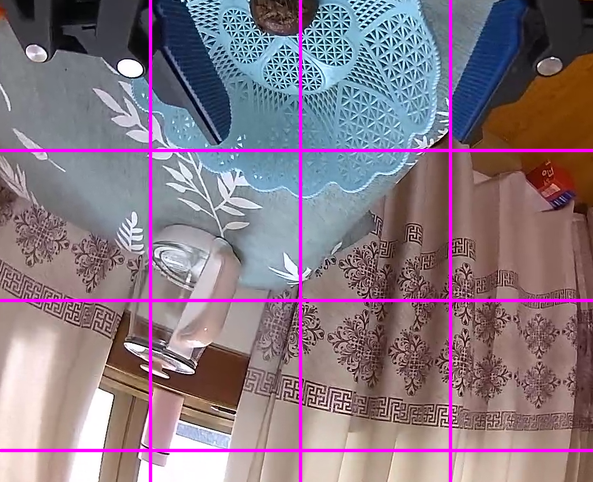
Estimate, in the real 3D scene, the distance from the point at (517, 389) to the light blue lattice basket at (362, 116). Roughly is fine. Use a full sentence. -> The actual distance between the point at (517, 389) and the light blue lattice basket at (362, 116) is close to 891 mm.
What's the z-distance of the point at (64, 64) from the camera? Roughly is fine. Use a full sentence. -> From the look of it, the point at (64, 64) is 275 mm from the camera.
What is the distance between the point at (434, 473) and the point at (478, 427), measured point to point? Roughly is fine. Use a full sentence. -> A string stretched from the point at (434, 473) to the point at (478, 427) would measure 227 mm.
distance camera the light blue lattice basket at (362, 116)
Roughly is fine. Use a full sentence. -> The light blue lattice basket at (362, 116) has a depth from the camera of 233 mm.
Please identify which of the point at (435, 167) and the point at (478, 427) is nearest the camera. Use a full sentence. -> In the comparison between the point at (435, 167) and the point at (478, 427), the closer to the camera is the point at (478, 427).
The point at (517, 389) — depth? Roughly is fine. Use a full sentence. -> Looking through the camera, the point at (517, 389) is about 751 mm away.
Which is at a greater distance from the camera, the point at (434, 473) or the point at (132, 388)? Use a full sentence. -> In terms of distance to the camera, between the point at (434, 473) and the point at (132, 388) the larger belongs to the point at (132, 388).
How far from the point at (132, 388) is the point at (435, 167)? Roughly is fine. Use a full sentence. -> Taking depth into account, the point at (435, 167) and the point at (132, 388) are 976 mm apart.
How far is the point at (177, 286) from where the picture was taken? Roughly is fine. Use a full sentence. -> The estimated depth of the point at (177, 286) from the camera is 494 mm.
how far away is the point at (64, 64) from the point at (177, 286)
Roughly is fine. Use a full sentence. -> The segment joining the point at (177, 286) and the point at (64, 64) has a length of 334 mm.
